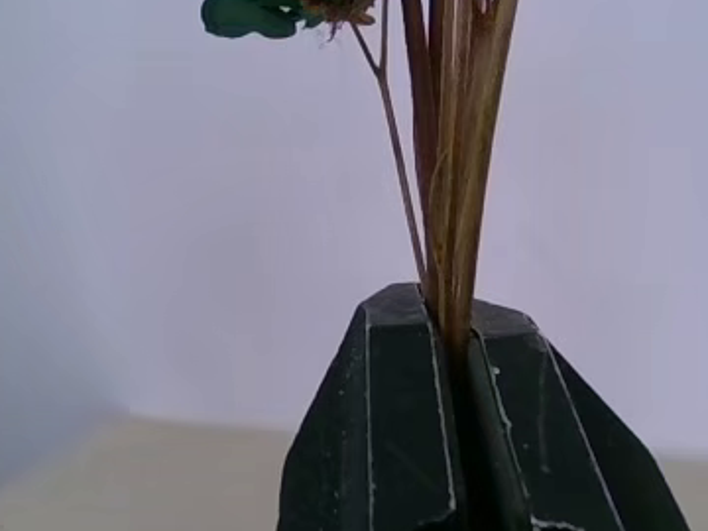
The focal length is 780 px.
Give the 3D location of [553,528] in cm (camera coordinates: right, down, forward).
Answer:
(1.6, 2.0, 6.0)

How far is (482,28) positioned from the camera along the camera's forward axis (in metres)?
0.088

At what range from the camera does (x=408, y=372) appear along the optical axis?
72 millimetres

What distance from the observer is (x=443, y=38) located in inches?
3.52

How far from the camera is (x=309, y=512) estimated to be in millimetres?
63

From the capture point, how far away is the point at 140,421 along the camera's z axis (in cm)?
85.8

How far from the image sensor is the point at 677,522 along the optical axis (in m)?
0.063

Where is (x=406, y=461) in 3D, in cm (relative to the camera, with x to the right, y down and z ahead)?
(0.4, 1.6, 6.3)

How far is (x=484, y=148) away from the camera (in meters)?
0.087

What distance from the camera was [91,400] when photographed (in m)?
0.885

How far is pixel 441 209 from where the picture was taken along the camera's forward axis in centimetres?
8.6
